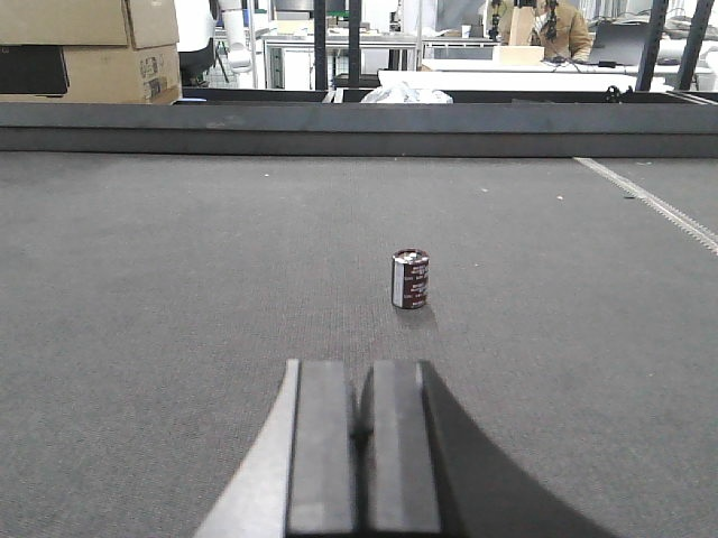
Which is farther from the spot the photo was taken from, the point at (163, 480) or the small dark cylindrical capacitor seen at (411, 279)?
small dark cylindrical capacitor seen at (411, 279)
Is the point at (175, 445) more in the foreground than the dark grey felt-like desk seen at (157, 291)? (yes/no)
yes
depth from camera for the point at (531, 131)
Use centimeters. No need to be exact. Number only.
91
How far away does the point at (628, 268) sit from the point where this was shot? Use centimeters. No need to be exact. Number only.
54
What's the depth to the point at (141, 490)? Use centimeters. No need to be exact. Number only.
29
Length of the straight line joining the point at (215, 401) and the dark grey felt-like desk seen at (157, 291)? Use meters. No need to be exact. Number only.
0.16
